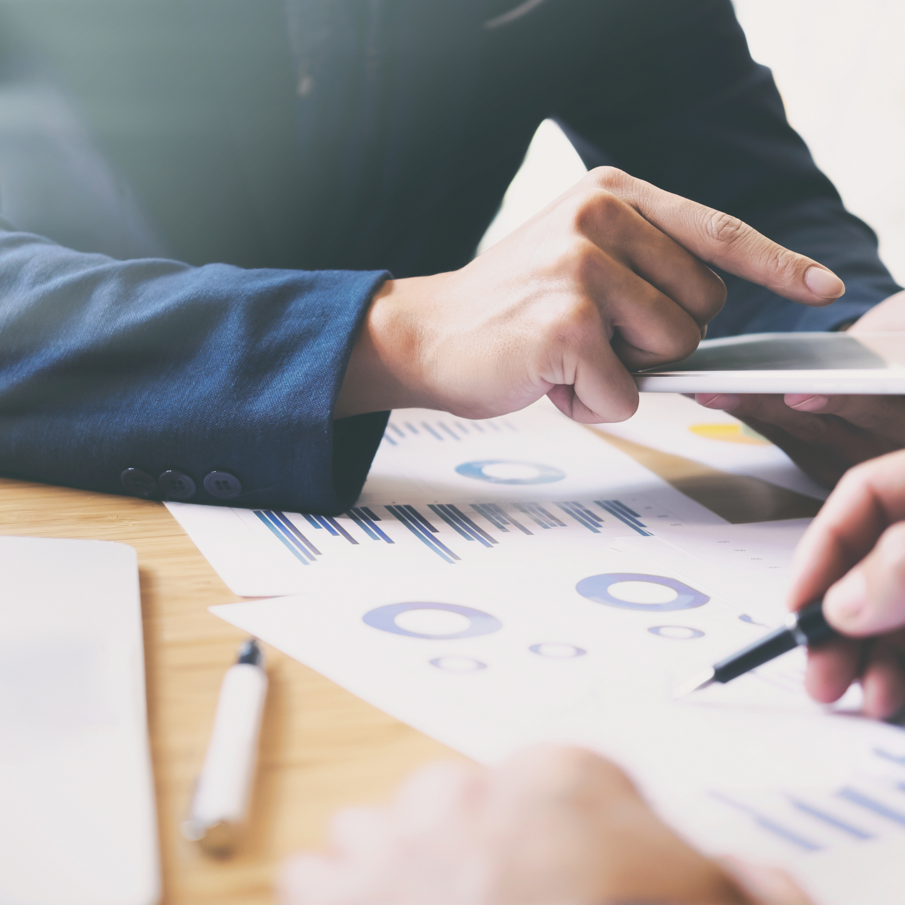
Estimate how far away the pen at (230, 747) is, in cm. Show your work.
Edge pixels: (259, 646), (205, 852)
Physical span across the view ~ 6.0 cm
Span in the image = sqrt((259 - 205)**2 + (852 - 646)**2) = 213 px
Focal length ~ 2260 px
Depth = focal length * physical span / span in the image = 2260 * 6.0 / 213 = 63.7 cm
